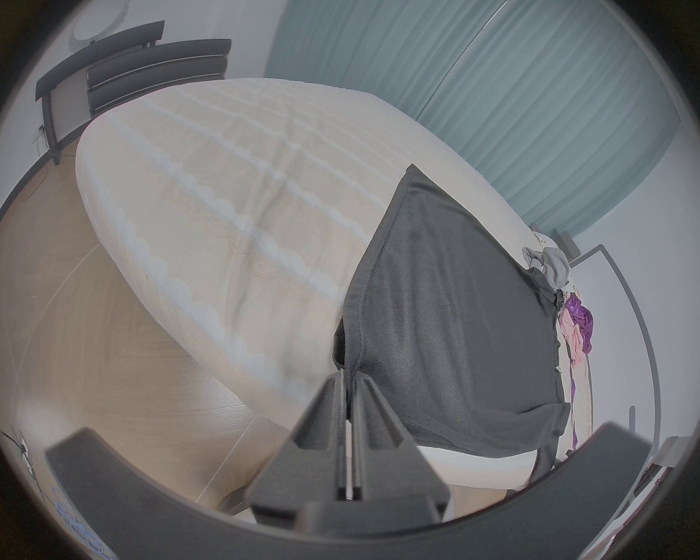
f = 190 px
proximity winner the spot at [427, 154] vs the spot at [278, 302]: the spot at [278, 302]
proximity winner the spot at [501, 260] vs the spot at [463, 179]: the spot at [501, 260]
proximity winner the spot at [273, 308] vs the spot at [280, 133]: the spot at [273, 308]
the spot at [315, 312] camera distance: 13.8 centimetres
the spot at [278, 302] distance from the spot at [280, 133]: 26.2 centimetres
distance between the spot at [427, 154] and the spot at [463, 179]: 17.9 centimetres
